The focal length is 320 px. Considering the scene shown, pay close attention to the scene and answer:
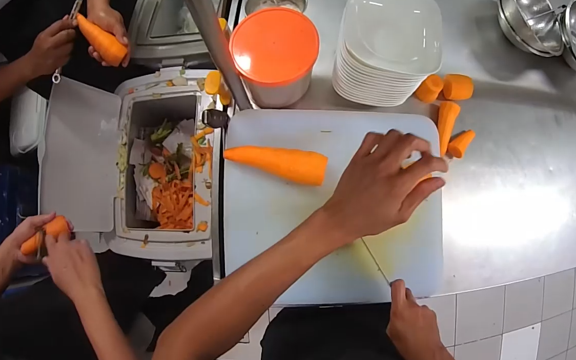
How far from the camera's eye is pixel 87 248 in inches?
18.05

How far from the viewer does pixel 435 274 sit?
0.53 metres

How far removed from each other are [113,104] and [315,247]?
716mm

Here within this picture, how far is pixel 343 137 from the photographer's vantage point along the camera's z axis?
1.836 feet

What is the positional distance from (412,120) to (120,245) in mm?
776

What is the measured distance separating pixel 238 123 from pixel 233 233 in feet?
0.64

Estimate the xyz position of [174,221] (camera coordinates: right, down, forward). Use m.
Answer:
(-0.350, 0.125, 0.910)

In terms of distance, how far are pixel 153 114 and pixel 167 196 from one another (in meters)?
0.46

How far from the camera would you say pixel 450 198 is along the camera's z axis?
56.1cm

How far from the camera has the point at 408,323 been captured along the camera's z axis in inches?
15.19

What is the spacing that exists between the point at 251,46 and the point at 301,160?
0.20m

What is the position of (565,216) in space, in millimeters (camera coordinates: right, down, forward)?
(658, 96, 536)

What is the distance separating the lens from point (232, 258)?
0.54m

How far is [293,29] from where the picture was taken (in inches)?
17.75

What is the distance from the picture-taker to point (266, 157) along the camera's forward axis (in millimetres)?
509

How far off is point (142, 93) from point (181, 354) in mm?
719

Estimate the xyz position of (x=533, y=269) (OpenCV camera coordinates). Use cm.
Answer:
(54.3, 21.3, 53.2)

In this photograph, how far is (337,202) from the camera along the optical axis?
1.141ft
